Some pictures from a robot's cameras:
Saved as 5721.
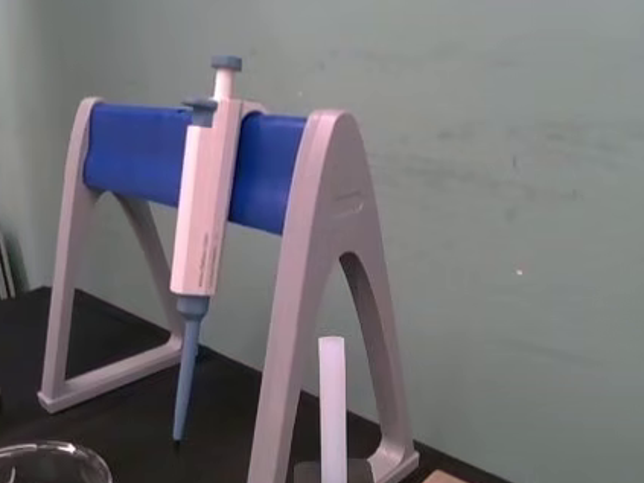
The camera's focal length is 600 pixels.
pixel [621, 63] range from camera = 58.3 cm
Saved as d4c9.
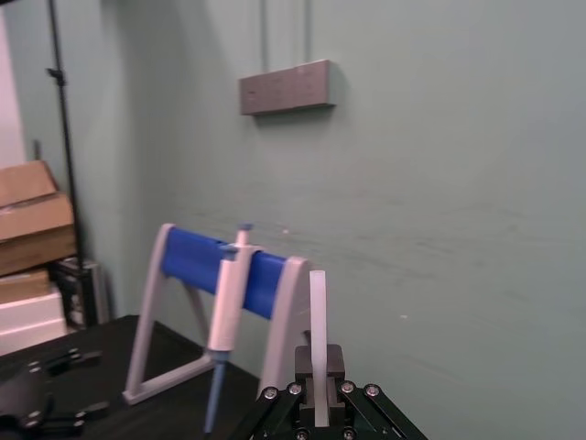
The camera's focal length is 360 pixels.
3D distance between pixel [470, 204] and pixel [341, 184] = 26.3 cm
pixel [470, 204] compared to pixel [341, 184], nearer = pixel [470, 204]
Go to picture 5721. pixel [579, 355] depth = 67.3 cm
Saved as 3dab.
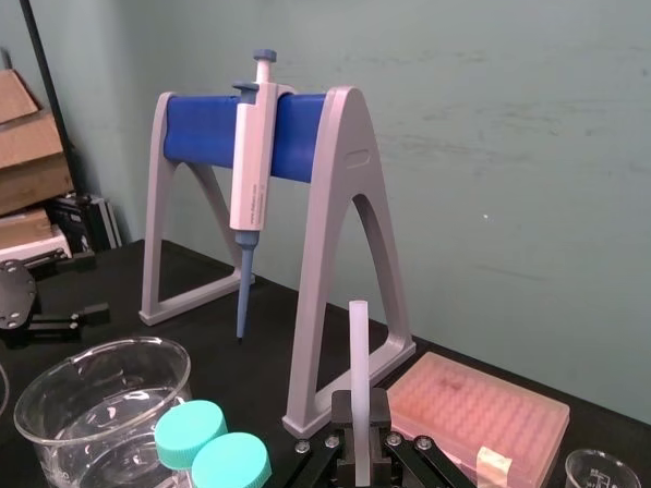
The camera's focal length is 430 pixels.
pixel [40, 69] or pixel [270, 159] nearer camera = pixel [270, 159]
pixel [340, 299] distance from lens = 94.0 cm
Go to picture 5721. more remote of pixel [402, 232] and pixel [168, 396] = pixel [402, 232]
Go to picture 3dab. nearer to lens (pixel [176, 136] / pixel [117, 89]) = pixel [176, 136]
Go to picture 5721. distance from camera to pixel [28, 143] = 140.1 cm
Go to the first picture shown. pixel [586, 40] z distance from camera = 59.8 cm
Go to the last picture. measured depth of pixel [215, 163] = 43.4 cm
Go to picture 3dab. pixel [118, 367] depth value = 29.8 cm
